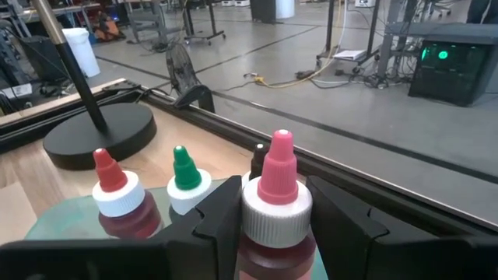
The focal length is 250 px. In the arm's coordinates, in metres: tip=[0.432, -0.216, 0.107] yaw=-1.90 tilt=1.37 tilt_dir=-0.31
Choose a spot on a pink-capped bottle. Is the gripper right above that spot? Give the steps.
Pink-capped bottle: pixel (276, 204)
Where the gripper would land: below the picture
Gap right in the picture ~ 0.000 m
Gap up in the picture ~ -0.018 m (as if seen from straight overhead; perspective puts the point's pixel above the landing spot)
Picture right, in the arm's axes = (cos(yaw), sin(yaw)) = (cos(-1.90), sin(-1.90)) = (-0.323, -0.946)
Picture up, in the arm's axes = (-sin(yaw), cos(yaw)) = (0.946, -0.323)
Move = gap right * picture right + gap up * picture up = 0.000 * (-0.323, -0.946) + (-0.018) * (0.946, -0.323) = (-0.017, 0.006) m
New position = tip + move = (0.432, -0.216) + (-0.017, 0.006) = (0.415, -0.210) m
Distance to move = sqrt((-0.017)**2 + 0.006**2) = 0.018 m
Lined up (within 0.02 m)? 0.018 < 0.02, so yes
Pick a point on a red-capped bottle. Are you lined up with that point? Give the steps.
Red-capped bottle: pixel (117, 197)
Where the gripper would land: below the picture
Gap right in the picture ~ -0.090 m
Gap up in the picture ~ 0.024 m
Picture right, in the arm's axes = (cos(yaw), sin(yaw)) = (cos(-1.90), sin(-1.90)) = (-0.323, -0.946)
Picture up, in the arm's axes = (-sin(yaw), cos(yaw)) = (0.946, -0.323)
Move = gap right * picture right + gap up * picture up = -0.090 * (-0.323, -0.946) + 0.024 * (0.946, -0.323) = (0.052, 0.077) m
New position = tip + move = (0.432, -0.216) + (0.052, 0.077) = (0.484, -0.139) m
Distance to move = sqrt(0.052**2 + 0.077**2) = 0.093 m
Lined up (within 0.02 m)? 0.093 >= 0.02, so no
